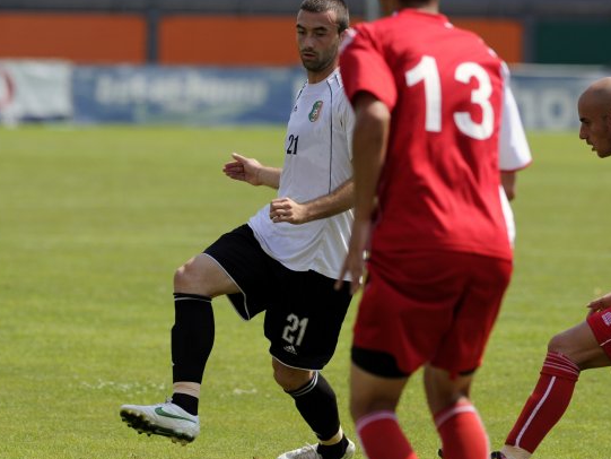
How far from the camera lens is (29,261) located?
94.4 feet

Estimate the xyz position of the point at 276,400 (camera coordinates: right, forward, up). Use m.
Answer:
(-0.16, 17.61, -0.94)

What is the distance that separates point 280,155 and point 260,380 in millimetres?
36740

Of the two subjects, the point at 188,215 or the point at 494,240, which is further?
the point at 188,215

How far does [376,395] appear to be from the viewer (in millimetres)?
9806

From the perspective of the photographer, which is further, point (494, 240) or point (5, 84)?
point (5, 84)

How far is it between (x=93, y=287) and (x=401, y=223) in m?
16.3

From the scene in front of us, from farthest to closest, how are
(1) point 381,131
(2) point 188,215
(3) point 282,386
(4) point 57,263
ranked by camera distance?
1. (2) point 188,215
2. (4) point 57,263
3. (3) point 282,386
4. (1) point 381,131

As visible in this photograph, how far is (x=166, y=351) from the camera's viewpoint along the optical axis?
20.4 metres

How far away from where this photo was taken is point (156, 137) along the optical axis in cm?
6792

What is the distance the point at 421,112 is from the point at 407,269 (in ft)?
1.55

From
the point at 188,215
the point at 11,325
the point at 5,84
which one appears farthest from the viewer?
the point at 5,84

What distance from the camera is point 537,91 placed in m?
74.0

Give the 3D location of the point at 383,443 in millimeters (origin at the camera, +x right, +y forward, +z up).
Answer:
(236, 9704, -648)

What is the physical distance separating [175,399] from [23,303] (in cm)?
1055

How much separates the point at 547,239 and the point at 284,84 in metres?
43.5

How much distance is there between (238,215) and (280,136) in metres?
30.6

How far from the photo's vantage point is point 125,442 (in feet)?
50.0

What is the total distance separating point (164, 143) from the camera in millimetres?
63950

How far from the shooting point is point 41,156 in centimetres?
5540

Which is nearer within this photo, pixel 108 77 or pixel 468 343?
pixel 468 343

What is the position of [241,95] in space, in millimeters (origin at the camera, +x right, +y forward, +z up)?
(-1544, 76870, 3209)

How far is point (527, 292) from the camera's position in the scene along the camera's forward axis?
2605cm
